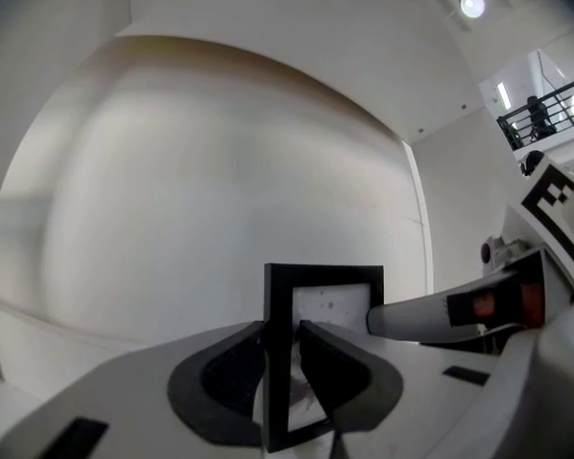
Question: Under 0.11 m from the camera, the white wall seen at column 233, row 159? (Y/N)
Answer: N

Question: Compute the depth of the point at column 201, row 114 in camera coordinates. Report lengths in m. Answer in a sentence.
Answer: Relative to the camera, the point at column 201, row 114 sits at a depth of 0.209 m.

Question: Of the point at column 252, row 229 and the point at column 227, row 319, which has the smaller depth? Answer in a sentence.
Answer: Comparing the point at column 252, row 229 and the point at column 227, row 319, the smaller distance from the camera belongs to the point at column 227, row 319.

Question: I want the one farther from the camera, the point at column 377, row 280 or the point at column 202, row 265. Answer in a sentence.
Answer: Of the point at column 377, row 280 and the point at column 202, row 265, the camera is farther from the point at column 202, row 265.

Question: What's the distance from my viewpoint to the point at column 215, row 267, in m? Answer in a sentence.
Answer: Relative to the camera, the point at column 215, row 267 sits at a depth of 0.170 m.

Question: what is distance of the point at column 162, row 227 to the camera
Report lengths in m. Answer in a sentence.
Answer: The picture puts the point at column 162, row 227 at a depth of 0.159 m.

